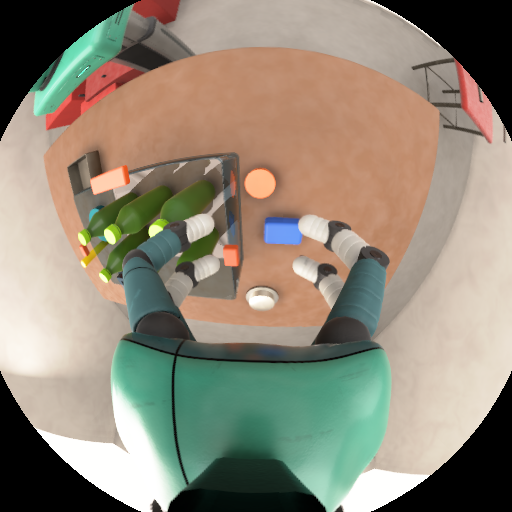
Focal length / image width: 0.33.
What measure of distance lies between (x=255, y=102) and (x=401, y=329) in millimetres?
3301

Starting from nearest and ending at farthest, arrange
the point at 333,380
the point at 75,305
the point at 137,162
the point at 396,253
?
the point at 333,380, the point at 137,162, the point at 396,253, the point at 75,305

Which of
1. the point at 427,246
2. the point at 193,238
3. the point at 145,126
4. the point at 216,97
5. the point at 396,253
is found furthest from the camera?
the point at 427,246

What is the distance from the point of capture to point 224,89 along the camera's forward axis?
0.197 metres

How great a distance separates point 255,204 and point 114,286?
737 mm

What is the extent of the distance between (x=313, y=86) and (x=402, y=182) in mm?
288

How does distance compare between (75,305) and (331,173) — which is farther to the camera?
(75,305)

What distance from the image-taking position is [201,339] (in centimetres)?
271.7

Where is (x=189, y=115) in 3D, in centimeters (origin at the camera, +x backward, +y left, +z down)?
(-22.8, 12.8, -27.0)

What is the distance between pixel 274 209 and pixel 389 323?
3321 mm

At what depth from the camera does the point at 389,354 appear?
6.565 ft

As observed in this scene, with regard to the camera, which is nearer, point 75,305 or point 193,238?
point 193,238

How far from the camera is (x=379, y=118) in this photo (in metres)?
0.193

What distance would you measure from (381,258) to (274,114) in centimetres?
30.2

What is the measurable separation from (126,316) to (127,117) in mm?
3795

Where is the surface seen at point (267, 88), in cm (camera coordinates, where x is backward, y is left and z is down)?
(-19.5, -2.1, -29.9)

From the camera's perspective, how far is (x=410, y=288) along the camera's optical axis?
166.9 cm

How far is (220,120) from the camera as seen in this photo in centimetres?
23.8

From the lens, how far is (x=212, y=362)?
29 millimetres

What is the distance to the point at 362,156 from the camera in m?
0.253

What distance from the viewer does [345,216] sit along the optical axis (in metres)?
0.339

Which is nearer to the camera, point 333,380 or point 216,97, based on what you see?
point 333,380

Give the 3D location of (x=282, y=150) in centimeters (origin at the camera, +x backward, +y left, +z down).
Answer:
(-27.0, -4.9, -19.6)
